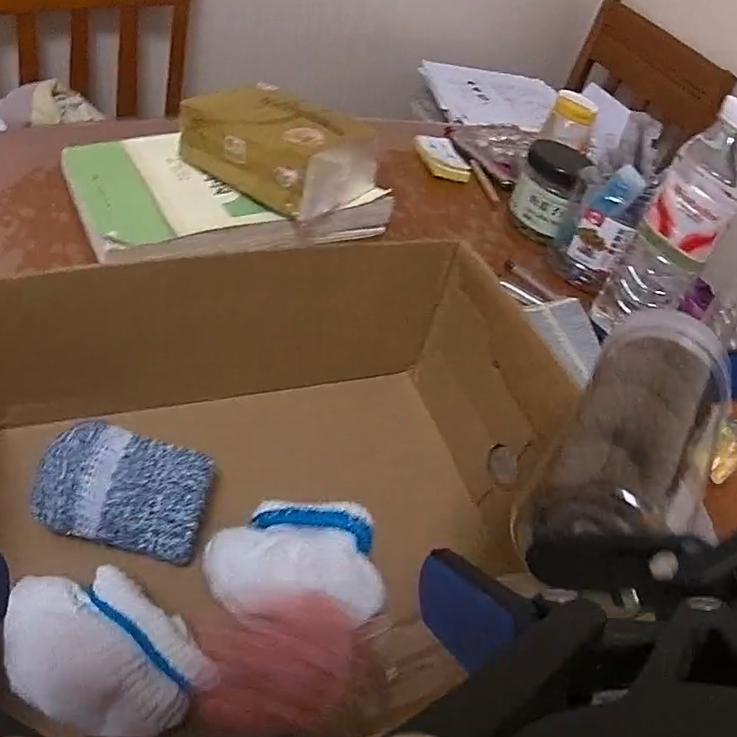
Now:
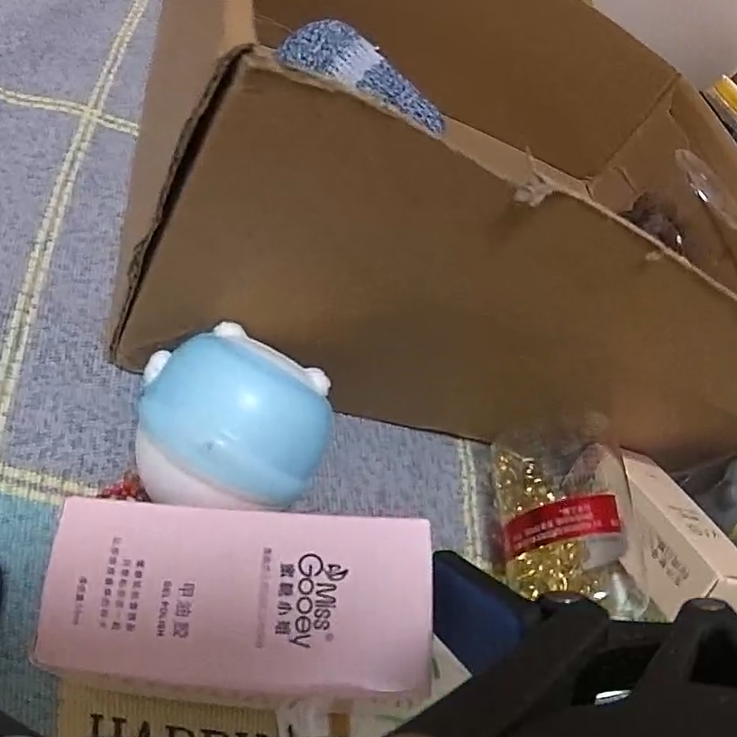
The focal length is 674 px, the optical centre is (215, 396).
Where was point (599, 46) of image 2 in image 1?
[356, 271]
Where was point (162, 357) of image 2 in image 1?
out of view
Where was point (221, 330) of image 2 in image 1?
out of view
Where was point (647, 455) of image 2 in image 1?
hidden
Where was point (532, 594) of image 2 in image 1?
out of view
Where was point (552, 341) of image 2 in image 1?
out of view
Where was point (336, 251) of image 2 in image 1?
out of view
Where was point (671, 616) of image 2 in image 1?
out of view
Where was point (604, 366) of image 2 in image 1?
out of view
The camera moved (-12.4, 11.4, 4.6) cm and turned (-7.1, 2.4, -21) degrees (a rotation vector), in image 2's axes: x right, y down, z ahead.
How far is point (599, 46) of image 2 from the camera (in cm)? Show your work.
Match in image 1: (356, 271)
Lens distortion: too large to triangulate
Estimated depth ≈ 28.6 cm
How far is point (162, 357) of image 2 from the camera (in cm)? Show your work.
Match in image 1: out of view, so can't triangulate
Estimated depth ≈ 16.6 cm
